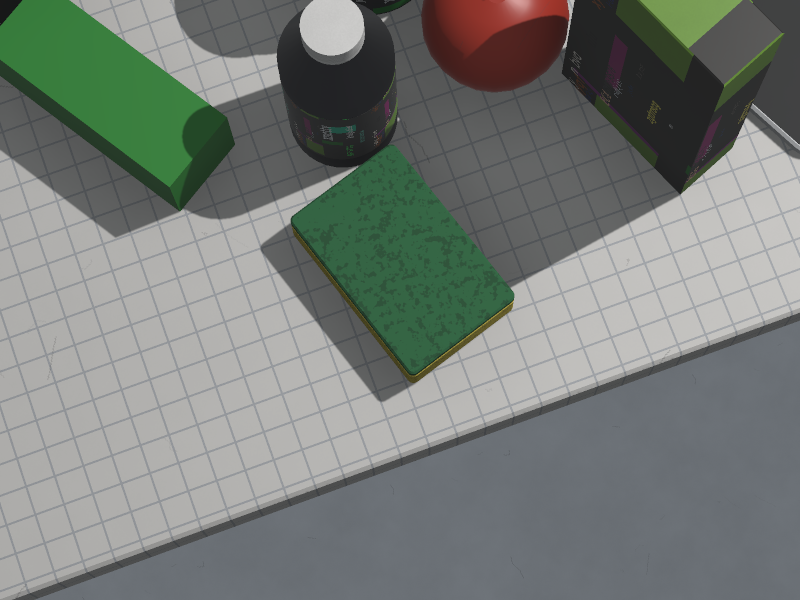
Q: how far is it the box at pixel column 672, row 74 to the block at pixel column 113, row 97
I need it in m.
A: about 0.287 m
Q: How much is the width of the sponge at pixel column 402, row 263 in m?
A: about 0.069 m
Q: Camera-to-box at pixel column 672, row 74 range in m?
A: about 0.991 m
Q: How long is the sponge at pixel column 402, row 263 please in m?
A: about 0.105 m
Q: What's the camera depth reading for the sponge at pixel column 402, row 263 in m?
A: about 1.083 m
